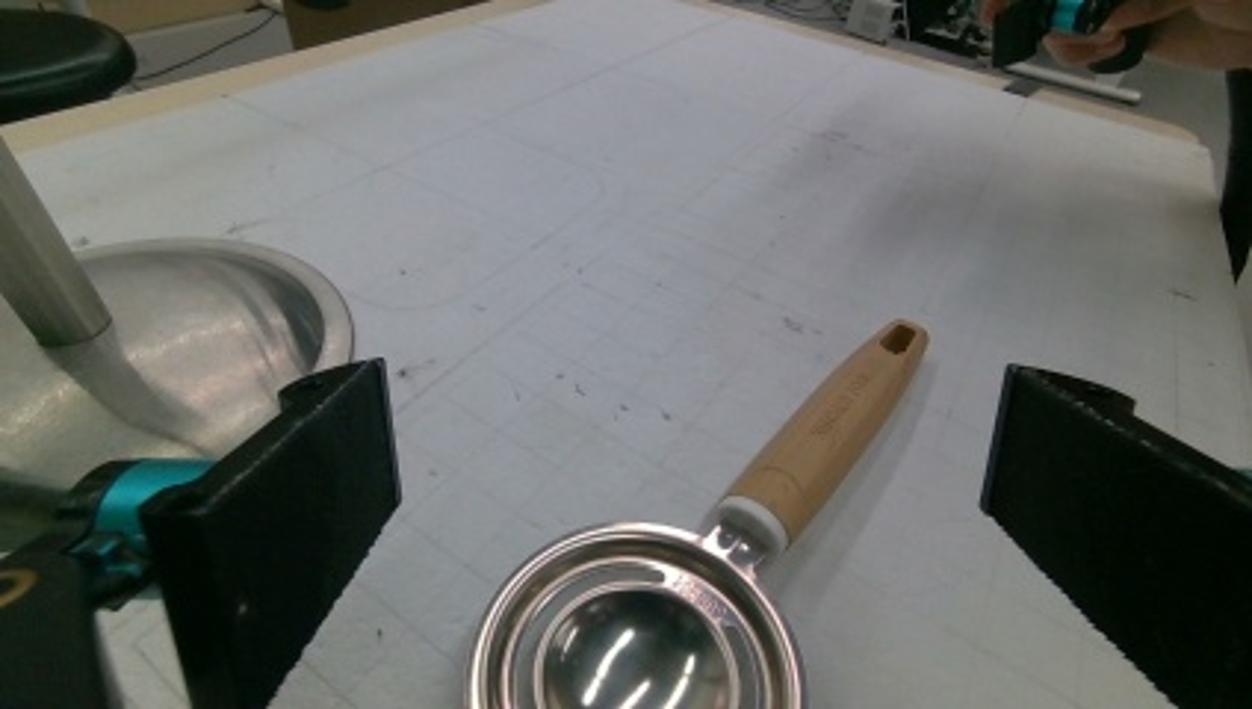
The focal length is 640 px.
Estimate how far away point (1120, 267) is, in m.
0.315
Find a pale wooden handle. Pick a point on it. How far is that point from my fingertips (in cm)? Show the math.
Where the fingertips would meet: at (681, 397), depth ≈ 11.4 cm
Pale wooden handle: at (792, 477), depth ≈ 17.4 cm
Ahead = object depth − fingertip depth = 17.4 − 11.4 = 6.0 cm
Right of the fingertips ≈ 3.5 cm
Down from the fingertips ≈ 2.6 cm
Total distance = √(ahead² + right² + down²) = √(6.0² + 3.5² + 2.6²) = 7.4 cm
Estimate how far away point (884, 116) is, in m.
0.432
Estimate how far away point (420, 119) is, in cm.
36.2
